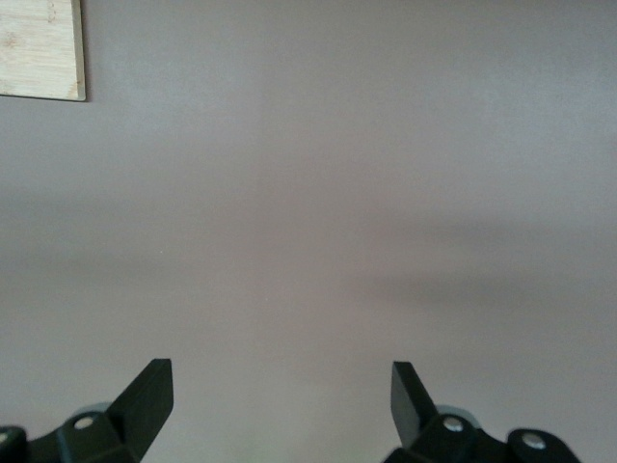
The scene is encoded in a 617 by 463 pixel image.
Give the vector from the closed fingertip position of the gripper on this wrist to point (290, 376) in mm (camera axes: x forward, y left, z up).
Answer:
(425, 21, -167)

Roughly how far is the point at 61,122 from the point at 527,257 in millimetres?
679

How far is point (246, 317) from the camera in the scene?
56.7 cm

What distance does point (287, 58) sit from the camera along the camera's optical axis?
0.478 metres

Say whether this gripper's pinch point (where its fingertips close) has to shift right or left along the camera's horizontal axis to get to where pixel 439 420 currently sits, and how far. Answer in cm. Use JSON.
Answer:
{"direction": "right", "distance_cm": 4.7}

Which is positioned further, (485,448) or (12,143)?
(12,143)

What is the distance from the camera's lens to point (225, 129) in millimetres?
502

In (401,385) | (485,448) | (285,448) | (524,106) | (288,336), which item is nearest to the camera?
(485,448)

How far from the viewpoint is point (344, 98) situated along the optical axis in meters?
0.488

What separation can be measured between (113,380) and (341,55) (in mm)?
602

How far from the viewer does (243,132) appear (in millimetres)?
502

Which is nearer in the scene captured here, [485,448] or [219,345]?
[485,448]

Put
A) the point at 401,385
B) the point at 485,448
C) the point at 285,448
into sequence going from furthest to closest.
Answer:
the point at 285,448, the point at 401,385, the point at 485,448

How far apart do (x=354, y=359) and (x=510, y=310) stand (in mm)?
245

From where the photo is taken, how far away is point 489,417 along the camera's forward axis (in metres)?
0.596

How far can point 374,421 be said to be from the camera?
0.603 m

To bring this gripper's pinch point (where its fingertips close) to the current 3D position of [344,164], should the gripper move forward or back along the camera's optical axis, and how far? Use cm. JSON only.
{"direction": "forward", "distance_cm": 34.4}

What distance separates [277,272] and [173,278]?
0.513 ft

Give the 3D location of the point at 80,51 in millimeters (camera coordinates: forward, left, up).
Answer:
(478, 298, 235)

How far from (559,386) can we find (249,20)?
0.700 meters

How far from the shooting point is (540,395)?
0.584 metres

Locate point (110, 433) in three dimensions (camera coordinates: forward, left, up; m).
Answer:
(0.107, 0.058, -0.058)

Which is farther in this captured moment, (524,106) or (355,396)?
(355,396)

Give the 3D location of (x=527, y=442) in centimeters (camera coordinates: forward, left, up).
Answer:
(9.5, -5.6, -5.4)

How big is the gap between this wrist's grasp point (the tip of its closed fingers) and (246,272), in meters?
0.395

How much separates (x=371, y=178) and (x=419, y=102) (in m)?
0.116

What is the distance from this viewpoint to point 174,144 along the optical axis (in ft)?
1.667
